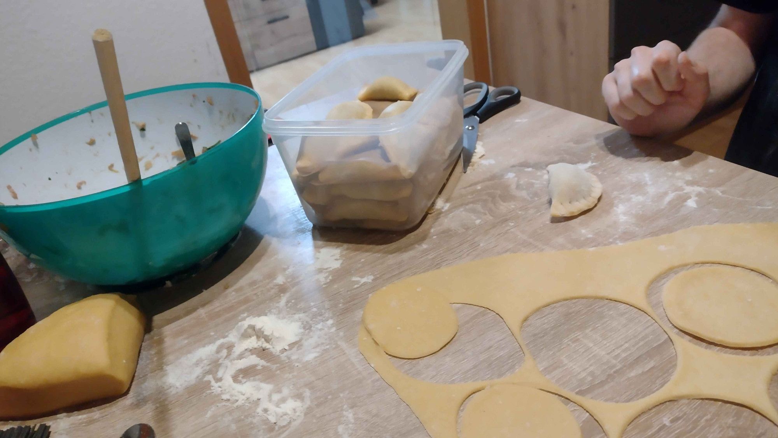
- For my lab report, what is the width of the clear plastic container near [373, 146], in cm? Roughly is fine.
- about 19 centimetres
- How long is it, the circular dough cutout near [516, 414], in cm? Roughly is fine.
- about 8 centimetres
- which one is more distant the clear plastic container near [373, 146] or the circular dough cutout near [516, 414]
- the clear plastic container
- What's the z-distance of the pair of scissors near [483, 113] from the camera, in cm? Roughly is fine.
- about 86 centimetres
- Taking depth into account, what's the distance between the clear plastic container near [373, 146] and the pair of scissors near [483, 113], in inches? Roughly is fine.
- about 12 inches
